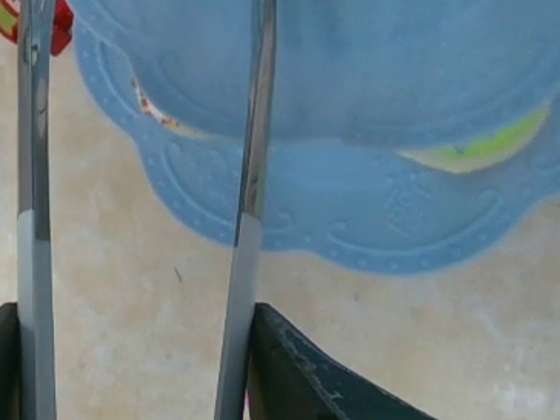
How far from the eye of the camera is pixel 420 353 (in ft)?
1.004

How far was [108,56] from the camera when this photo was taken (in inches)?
12.45

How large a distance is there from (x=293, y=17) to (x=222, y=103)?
1.43 inches

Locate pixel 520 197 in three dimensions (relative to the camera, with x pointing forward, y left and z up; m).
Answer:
(0.292, -0.096, 0.005)

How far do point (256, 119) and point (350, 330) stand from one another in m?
0.138

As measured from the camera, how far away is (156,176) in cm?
30.7

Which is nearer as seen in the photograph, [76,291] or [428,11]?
[428,11]

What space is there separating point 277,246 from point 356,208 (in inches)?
1.51

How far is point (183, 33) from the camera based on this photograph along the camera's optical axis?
0.214 m

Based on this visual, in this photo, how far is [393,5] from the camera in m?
0.213

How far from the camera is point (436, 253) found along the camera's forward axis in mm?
291

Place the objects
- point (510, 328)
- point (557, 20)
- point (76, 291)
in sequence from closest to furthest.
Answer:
point (557, 20) → point (510, 328) → point (76, 291)

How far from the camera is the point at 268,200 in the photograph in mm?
307

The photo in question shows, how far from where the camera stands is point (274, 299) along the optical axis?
314 mm

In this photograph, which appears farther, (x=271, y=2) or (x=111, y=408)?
(x=111, y=408)

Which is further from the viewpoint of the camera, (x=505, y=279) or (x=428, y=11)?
(x=505, y=279)

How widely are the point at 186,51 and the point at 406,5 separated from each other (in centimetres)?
6.8

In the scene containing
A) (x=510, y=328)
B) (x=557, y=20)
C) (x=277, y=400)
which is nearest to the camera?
(x=277, y=400)

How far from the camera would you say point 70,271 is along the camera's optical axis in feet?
1.069

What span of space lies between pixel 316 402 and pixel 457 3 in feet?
0.500

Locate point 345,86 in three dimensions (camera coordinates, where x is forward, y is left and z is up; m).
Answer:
(0.207, -0.019, 0.037)

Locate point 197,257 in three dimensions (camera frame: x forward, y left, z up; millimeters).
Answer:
(320, 40, -23)

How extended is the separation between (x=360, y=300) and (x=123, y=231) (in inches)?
4.64
